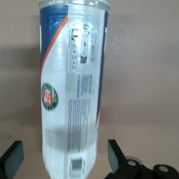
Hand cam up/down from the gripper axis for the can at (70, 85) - Up
